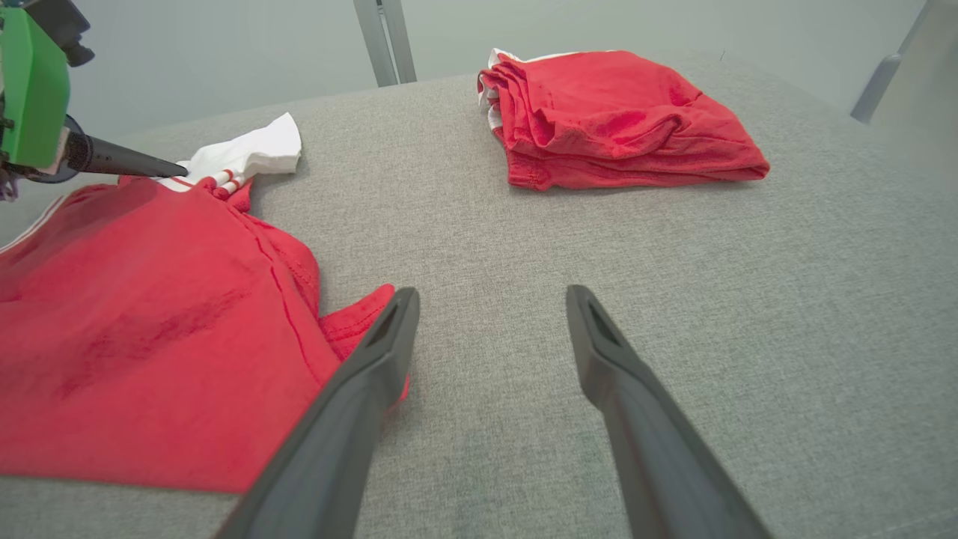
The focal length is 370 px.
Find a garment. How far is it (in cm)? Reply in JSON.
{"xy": [603, 122], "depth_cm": 21.3}
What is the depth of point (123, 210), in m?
0.22
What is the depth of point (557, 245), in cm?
21.4
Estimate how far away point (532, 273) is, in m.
0.20
